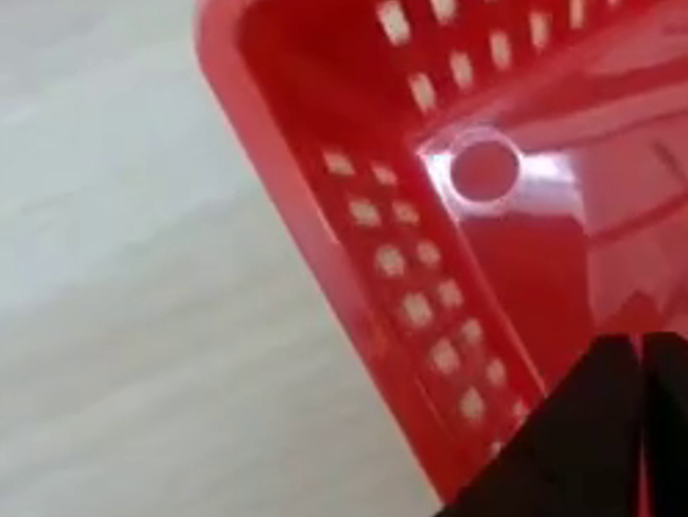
Q: From where the camera stands, is pixel column 332, row 40 or pixel column 526, row 26 closer?
A: pixel column 332, row 40
Q: From where the camera sits, does pixel column 167, row 424 lie nearer than pixel column 332, row 42?
A: no
Q: How far away from the viewer does pixel column 399, row 120 sit? (Unit: cm)
A: 18.7
Q: What's the camera's distance to pixel column 443, row 125? (Unit: cm)
A: 19.4
Q: At what distance from the camera does pixel column 31, row 435 appear? (Unit: cm)
A: 21.4
